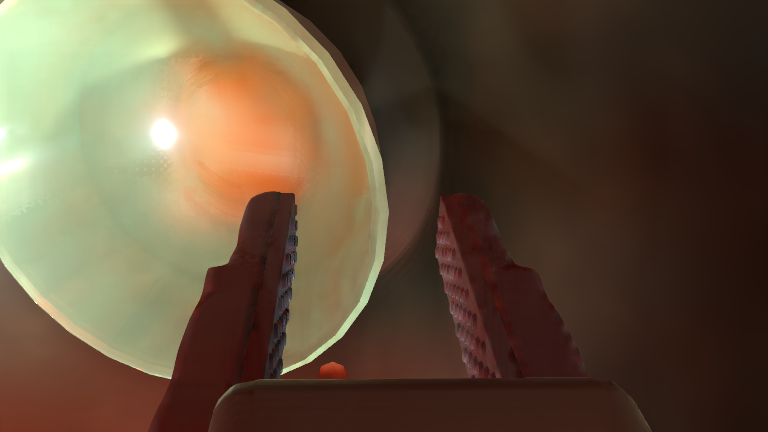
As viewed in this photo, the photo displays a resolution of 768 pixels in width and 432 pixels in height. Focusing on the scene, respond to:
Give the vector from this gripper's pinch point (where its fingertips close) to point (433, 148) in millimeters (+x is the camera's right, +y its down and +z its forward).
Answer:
(20, -23, 47)

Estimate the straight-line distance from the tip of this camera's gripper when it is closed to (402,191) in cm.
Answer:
5.7

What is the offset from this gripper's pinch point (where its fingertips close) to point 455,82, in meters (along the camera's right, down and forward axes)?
(0.025, -0.042, 0.032)

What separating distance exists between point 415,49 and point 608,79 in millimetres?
62

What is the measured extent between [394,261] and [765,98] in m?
0.13

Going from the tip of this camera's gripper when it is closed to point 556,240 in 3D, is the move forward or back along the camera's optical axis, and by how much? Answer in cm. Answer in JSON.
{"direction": "forward", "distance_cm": 2.3}

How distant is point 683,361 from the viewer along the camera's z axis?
165 millimetres

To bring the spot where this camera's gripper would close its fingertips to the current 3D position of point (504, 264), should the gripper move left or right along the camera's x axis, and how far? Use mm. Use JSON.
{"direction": "right", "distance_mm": 28}

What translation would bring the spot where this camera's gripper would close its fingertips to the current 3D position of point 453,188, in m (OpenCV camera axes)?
(0.026, -0.011, 0.047)

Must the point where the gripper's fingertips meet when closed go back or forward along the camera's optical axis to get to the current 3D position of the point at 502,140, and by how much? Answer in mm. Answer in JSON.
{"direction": "forward", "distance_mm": 28}

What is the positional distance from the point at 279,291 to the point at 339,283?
0.07 m

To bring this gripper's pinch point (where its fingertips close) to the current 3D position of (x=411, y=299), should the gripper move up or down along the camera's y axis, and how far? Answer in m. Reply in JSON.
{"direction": "down", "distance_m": 0.027}

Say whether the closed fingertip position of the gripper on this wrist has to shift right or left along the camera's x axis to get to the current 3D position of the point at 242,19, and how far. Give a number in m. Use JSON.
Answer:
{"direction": "left", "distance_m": 0.036}

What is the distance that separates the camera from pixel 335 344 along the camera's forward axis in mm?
244

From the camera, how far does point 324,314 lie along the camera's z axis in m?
0.19

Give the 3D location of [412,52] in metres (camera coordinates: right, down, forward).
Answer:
(0.009, -0.050, 0.204)

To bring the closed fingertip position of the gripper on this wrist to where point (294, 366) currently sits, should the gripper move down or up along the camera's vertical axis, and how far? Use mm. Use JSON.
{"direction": "down", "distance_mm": 40}

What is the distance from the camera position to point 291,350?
0.617 feet

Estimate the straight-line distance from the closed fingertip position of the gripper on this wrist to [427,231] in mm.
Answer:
61

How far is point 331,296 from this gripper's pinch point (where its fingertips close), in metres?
0.03
